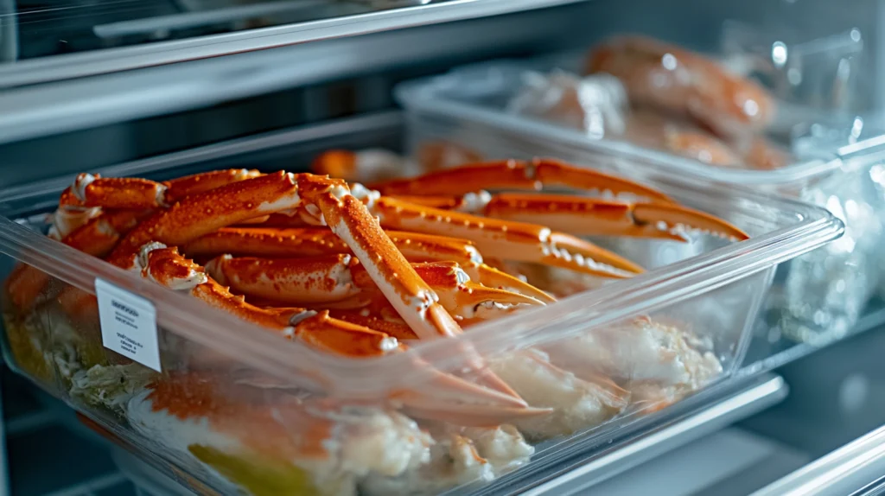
What size is the white label sticker at 128,325 along its longest edge? Reply in plain English.
Roughly 40 mm.
distance camera the crab meat chunk at 557,395
Reply in plain English.
Its depth is about 538 mm.
